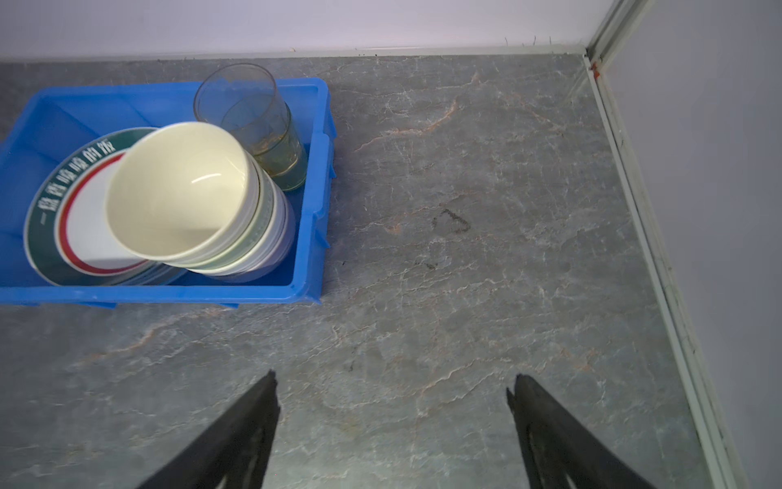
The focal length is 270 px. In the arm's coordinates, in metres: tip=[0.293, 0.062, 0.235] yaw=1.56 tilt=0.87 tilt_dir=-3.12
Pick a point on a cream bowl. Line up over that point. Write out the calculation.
Cream bowl: pixel (183, 190)
Where the gripper would land: (401, 371)
Offset right in the image ≈ -0.202 m
Offset up in the image ≈ 0.150 m
Image right, in the arm's axes = (cos(yaw), sin(yaw)) = (cos(1.56), sin(1.56)) = (0.011, 1.000)
Image up, in the arm's axes = (-sin(yaw), cos(yaw)) = (-1.000, 0.011)
Move = offset right * image right + offset up * image up = -0.202 * (0.011, 1.000) + 0.150 * (-1.000, 0.011) = (-0.152, -0.200) m
Goal = tip + move = (0.293, 0.062) + (-0.152, -0.200) = (0.141, -0.138) m
Distance to move = sqrt((-0.152)^2 + (-0.200)^2) = 0.251 m
Lined up already (within 0.02 m)? 0.251 >= 0.02, so no
